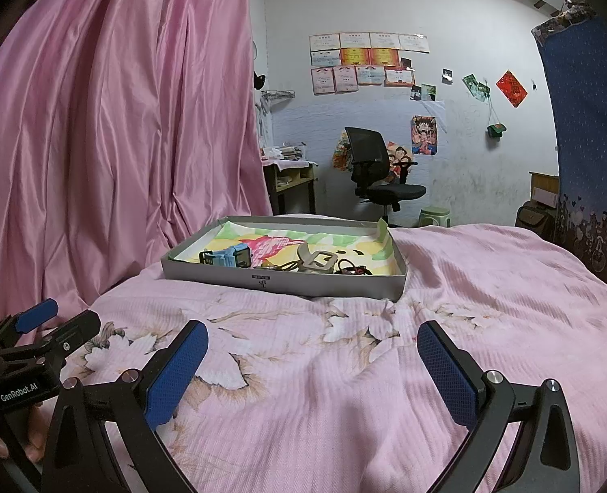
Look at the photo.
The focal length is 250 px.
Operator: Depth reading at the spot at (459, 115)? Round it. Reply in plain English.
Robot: About 171cm.
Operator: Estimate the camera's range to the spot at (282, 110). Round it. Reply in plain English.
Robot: The camera is 209cm from the spot at (282, 110).
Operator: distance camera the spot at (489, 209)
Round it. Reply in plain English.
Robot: I'd say 189cm.
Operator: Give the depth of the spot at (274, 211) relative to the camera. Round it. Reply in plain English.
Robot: The depth is 118cm.
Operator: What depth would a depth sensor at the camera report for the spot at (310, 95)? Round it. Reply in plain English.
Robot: Depth: 199cm.
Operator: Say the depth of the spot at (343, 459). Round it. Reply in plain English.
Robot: It's 9cm away.
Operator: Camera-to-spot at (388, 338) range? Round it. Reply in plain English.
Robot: Estimated at 21cm.
